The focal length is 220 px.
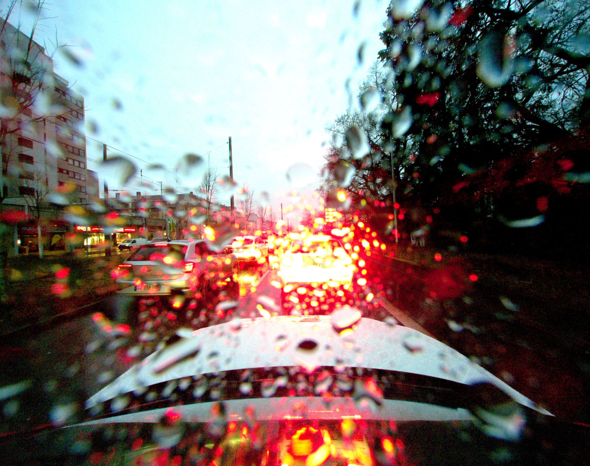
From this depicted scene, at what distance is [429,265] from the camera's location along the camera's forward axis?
789cm

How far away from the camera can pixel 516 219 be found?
6.14 m

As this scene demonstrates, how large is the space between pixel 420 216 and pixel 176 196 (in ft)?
100

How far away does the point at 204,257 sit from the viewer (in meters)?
5.29

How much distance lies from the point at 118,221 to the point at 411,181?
5326 centimetres

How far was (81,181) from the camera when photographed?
50084 millimetres

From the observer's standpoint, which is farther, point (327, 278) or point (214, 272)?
point (214, 272)

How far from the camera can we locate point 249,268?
416 inches

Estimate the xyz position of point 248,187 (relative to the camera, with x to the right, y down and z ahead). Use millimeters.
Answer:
(-5628, -4870, 24521)

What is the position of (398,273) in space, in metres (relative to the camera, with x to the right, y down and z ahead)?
(3.70, 1.52, 8.23)

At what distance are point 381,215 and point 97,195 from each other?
78832 millimetres

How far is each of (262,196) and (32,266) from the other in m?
24.7

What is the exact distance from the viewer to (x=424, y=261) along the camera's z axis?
27.1 ft

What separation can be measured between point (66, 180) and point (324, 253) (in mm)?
66187

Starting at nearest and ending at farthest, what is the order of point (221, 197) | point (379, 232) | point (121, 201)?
point (221, 197) → point (379, 232) → point (121, 201)

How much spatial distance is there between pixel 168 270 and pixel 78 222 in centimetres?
4646

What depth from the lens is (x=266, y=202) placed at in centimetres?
3448

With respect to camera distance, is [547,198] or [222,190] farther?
[222,190]

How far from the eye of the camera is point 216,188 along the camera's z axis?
1446 centimetres

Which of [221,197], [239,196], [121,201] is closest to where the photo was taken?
[221,197]

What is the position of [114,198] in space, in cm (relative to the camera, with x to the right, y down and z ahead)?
(-2613, -465, 3127)

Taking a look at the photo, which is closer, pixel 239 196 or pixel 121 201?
pixel 239 196

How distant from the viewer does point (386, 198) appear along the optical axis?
14.5 meters
